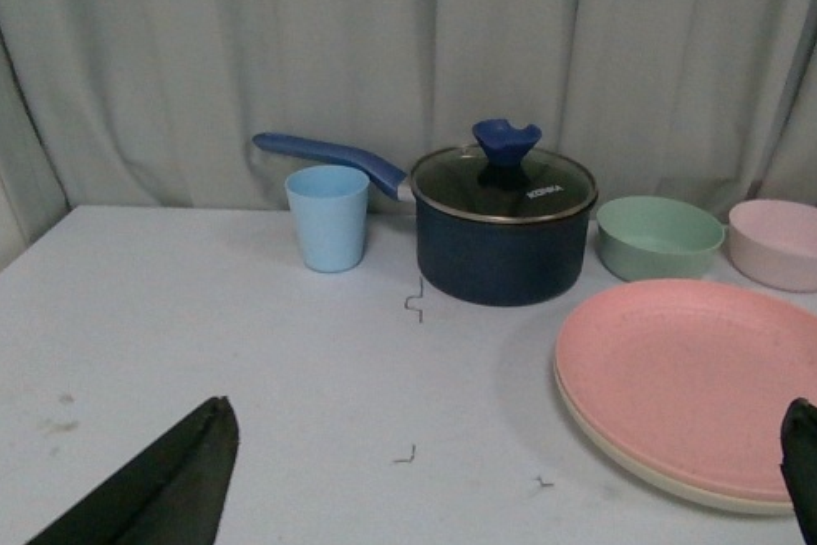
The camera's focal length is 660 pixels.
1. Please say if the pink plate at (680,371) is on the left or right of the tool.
right
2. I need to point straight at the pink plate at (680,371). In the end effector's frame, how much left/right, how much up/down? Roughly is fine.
18 cm right, then 25 cm down
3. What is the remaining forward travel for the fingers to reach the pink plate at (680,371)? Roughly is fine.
31 cm
